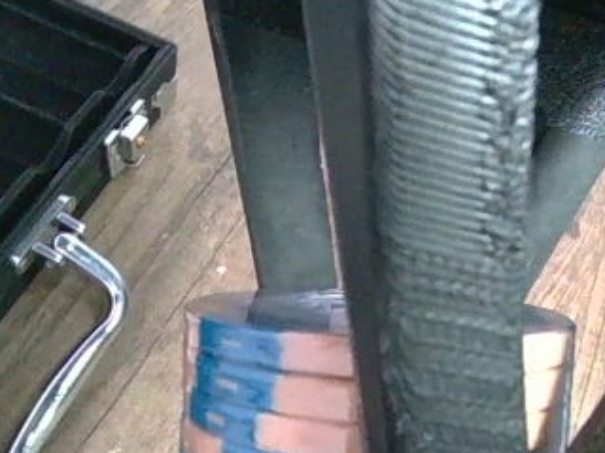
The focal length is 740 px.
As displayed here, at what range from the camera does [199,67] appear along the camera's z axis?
0.364m

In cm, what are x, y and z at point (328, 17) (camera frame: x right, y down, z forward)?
(0.2, -1.3, 4.7)

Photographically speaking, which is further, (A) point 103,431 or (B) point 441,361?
(A) point 103,431

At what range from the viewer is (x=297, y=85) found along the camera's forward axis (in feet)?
0.324

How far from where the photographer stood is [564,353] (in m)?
0.063

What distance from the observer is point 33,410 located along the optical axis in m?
0.262

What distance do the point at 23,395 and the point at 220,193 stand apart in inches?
4.51

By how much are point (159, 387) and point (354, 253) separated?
239mm

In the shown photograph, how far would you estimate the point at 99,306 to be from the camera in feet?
0.949

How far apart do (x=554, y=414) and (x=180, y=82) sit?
316 millimetres

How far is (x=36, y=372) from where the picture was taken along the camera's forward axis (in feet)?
0.892

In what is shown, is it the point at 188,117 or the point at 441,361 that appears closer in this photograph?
the point at 441,361

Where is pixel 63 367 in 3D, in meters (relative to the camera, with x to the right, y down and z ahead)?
(-0.084, 0.050, 0.265)

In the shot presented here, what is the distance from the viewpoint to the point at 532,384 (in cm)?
6.1

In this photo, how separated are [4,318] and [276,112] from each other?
219 mm

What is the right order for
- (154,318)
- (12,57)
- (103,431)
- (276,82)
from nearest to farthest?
1. (276,82)
2. (103,431)
3. (154,318)
4. (12,57)

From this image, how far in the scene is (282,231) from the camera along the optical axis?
3.80 inches

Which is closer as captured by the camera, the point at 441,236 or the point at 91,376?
the point at 441,236

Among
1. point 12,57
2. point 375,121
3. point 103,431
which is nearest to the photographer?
point 375,121

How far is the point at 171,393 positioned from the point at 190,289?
0.044 m

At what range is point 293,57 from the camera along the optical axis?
0.325 ft

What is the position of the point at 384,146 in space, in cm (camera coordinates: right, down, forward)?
(0.5, -0.5, 4.4)
